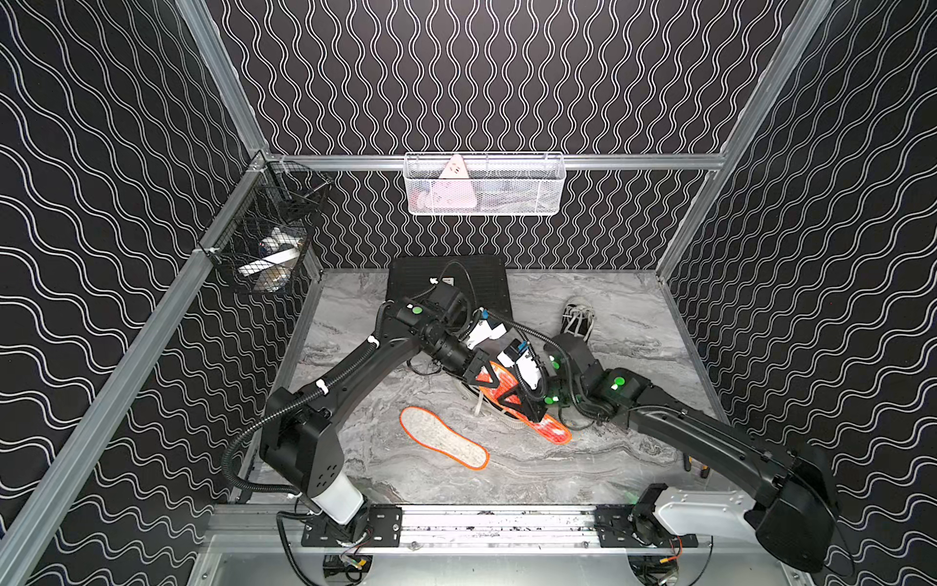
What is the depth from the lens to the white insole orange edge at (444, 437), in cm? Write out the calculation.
Edges: (401, 412), (488, 462)
True size ≈ 24.3 cm
Size in pixels = sqrt((488 - 401)^2 + (462 - 412)^2) = 100 px
Focal length ≈ 360 px
Depth = focal length * true size / size in pixels = 360 * 24.3 / 100 = 87.5 cm
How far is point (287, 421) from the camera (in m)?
0.484
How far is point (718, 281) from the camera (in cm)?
98.7
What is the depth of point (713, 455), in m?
0.461
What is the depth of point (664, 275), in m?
1.250
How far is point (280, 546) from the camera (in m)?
0.710
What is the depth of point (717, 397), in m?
0.993
